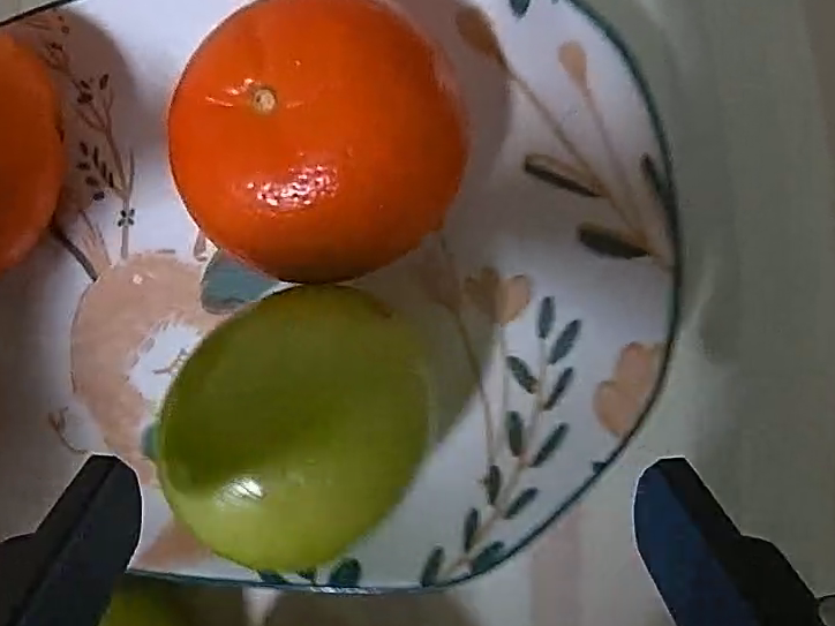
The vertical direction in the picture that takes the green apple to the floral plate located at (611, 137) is up.
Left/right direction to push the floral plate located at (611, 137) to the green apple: left.
